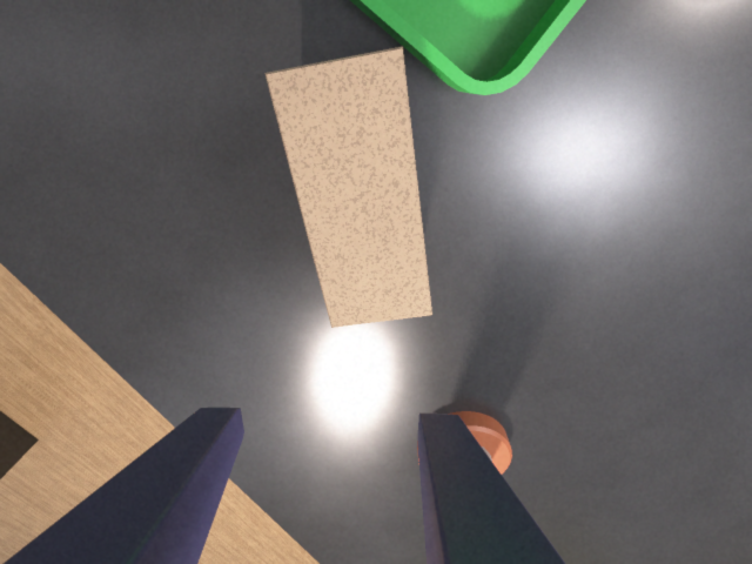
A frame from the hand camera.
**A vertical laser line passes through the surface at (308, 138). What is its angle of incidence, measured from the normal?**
0 degrees

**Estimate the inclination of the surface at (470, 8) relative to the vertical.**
90 degrees

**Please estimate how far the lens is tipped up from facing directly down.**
28 degrees

